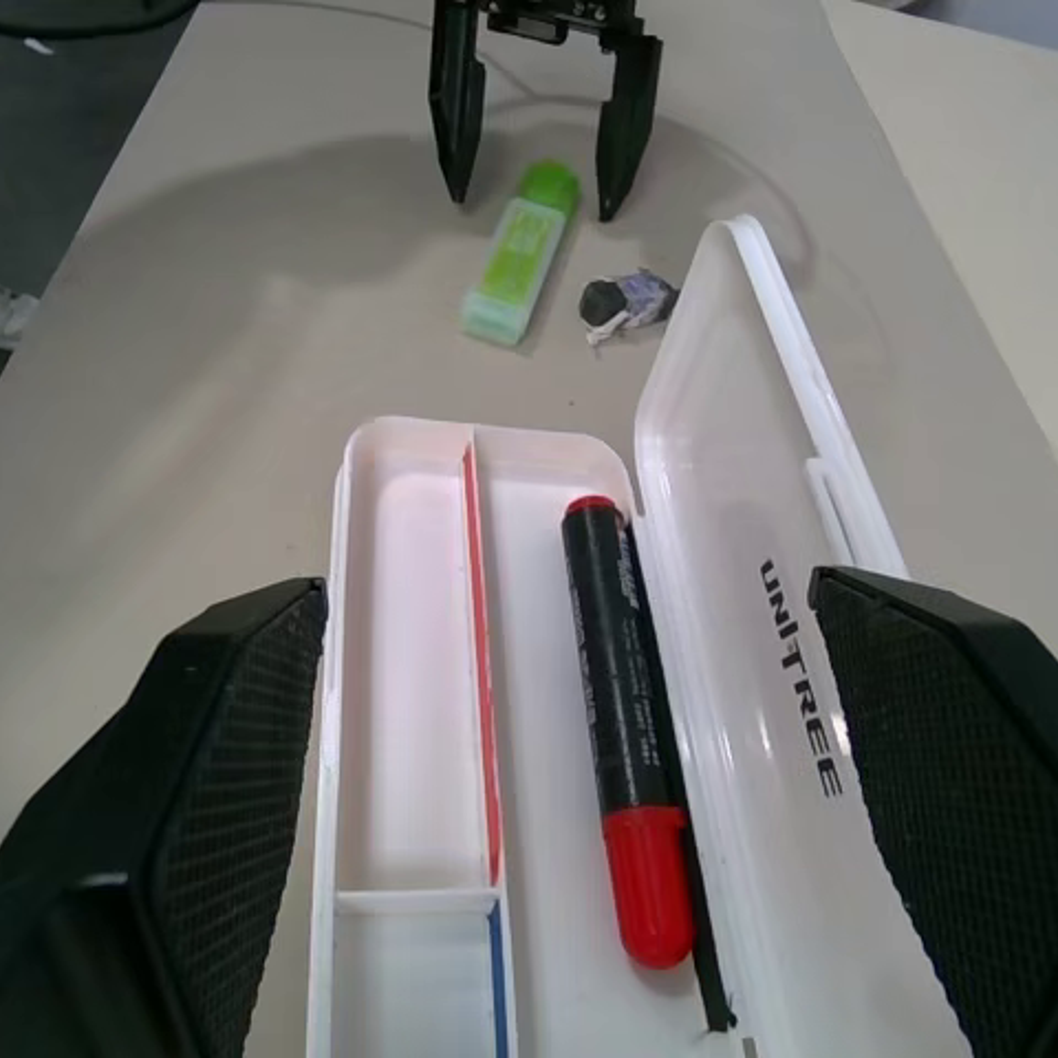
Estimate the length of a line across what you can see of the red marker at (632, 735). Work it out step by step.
Physical span ≈ 12.2 cm
Edges: (598, 497), (665, 966)
Span in pixels = √((665 − 598)² + (966 − 497)²) = 474 px
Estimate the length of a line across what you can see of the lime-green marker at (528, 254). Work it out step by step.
Physical span ≈ 2.3 cm
Edges: (495, 241), (550, 264)
Span in pixels = √((550 − 495)² + (264 − 241)²) = 60 px
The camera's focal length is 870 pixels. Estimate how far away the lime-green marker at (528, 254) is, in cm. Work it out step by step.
Depth = focal length × physical span ÷ span in pixels = 870 × 2.3 ÷ 60 = 33.3 cm
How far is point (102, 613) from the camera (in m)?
0.223
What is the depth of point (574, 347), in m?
0.321
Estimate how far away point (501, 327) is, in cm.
31.0
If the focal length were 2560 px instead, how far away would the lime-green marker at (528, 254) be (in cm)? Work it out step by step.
Depth = focal length × physical span ÷ span in pixels = 2560 × 2.3 ÷ 60 = 98.1 cm
